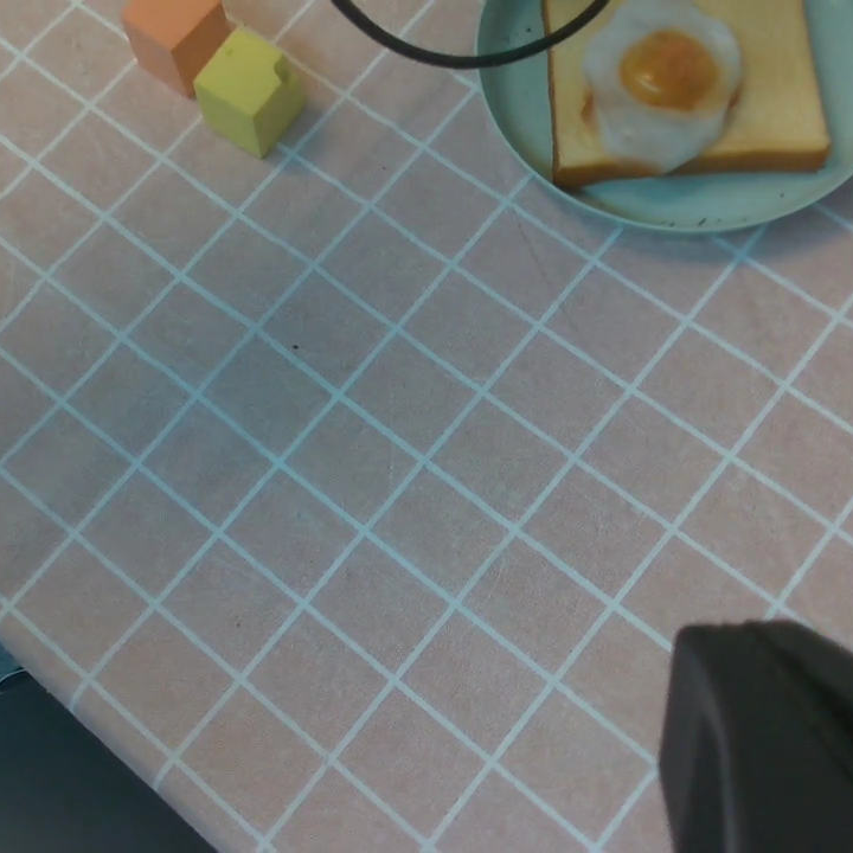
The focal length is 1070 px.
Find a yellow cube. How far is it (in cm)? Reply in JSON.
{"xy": [251, 96], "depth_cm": 48.6}
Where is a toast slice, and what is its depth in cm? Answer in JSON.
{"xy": [773, 140], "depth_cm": 46.5}
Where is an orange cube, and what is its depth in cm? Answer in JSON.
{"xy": [167, 55], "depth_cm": 50.2}
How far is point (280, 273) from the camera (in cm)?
49.5
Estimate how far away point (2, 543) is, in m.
0.468
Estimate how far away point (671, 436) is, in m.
0.450
